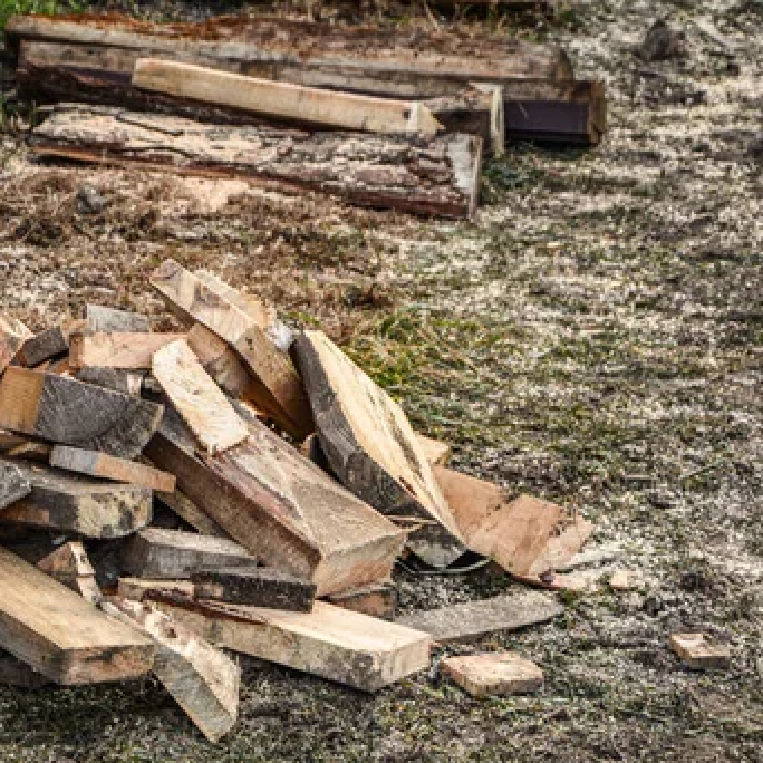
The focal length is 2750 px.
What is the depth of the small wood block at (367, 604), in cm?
736.3
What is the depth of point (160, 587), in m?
6.871
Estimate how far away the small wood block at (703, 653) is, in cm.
710.5
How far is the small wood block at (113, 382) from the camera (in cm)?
727.0
